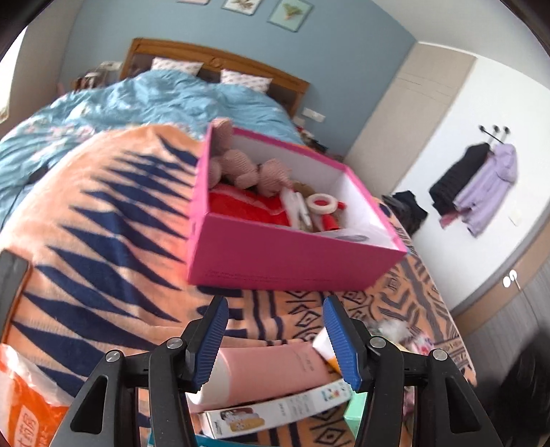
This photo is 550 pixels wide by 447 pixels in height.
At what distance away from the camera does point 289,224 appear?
0.344 metres

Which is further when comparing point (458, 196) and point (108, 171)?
point (458, 196)

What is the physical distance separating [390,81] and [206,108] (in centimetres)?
211.7

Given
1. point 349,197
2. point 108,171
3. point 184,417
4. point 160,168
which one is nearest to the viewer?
point 184,417

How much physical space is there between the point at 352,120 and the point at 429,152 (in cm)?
99.3

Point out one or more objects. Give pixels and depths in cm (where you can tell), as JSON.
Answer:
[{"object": "pink box", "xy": [293, 267], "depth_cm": 24.5}, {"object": "pink tube", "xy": [271, 371], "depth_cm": 15.5}, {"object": "orange bag", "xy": [27, 418]}, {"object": "orange-and-navy blanket", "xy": [95, 242], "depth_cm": 20.2}]

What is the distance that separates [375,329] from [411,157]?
1951 mm

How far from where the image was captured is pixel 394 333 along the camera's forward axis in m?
0.258

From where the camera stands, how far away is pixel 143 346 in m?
0.154

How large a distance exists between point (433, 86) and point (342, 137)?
4.079 ft

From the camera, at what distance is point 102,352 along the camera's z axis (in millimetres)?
130

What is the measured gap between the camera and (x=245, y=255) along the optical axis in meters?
0.213

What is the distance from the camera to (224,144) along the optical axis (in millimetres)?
341

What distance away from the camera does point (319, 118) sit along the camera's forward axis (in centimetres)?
216.7

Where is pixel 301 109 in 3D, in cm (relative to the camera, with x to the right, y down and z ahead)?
(26.9, -119.3, 207.9)

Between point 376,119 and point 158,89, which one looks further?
point 376,119

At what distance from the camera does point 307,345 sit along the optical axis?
0.716ft

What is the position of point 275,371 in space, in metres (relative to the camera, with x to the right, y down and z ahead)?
(0.001, 0.125, 0.158)
